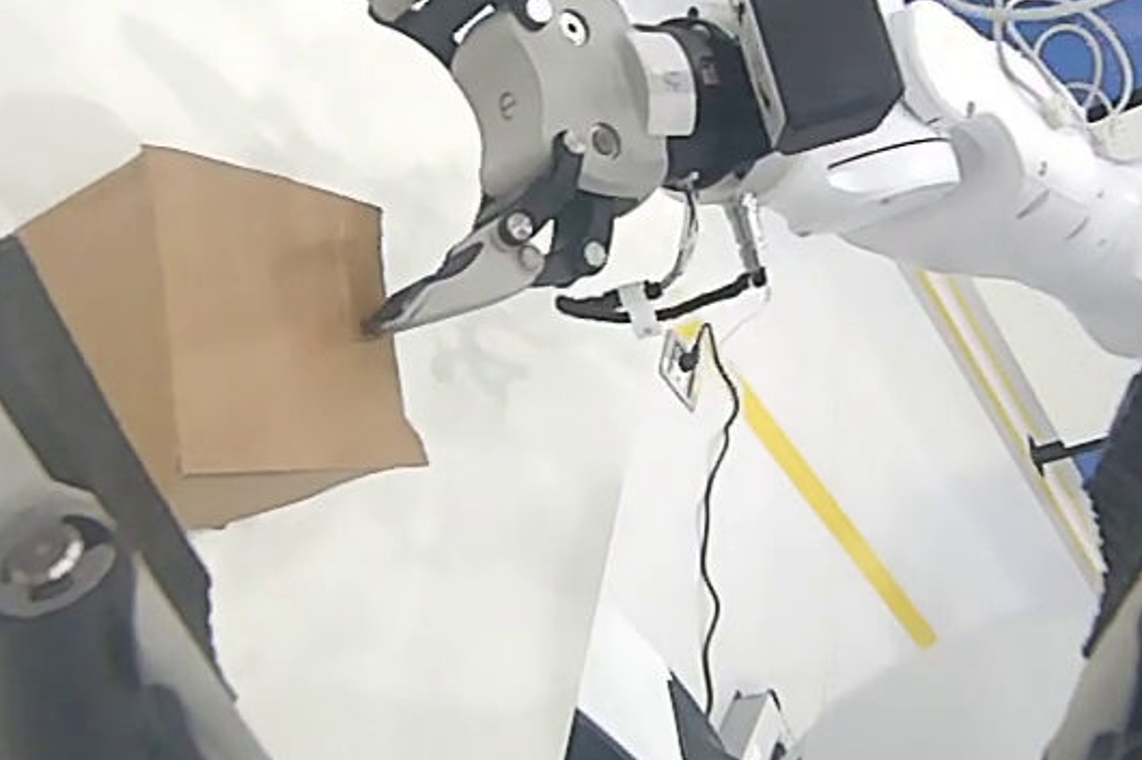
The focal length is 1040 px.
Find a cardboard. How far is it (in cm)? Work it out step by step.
Location: (212, 289)
Edges: (156, 146), (337, 484)
Span in the image = sqrt((337 - 156)^2 + (484 - 146)^2) = 383 px
Actual span: about 9.8 cm
Distance = focal length * actual span / span in the image = 1040 * 9.8 / 383 = 26.6 cm
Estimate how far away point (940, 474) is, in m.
3.096
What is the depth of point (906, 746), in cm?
51.6
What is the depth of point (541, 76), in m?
0.315
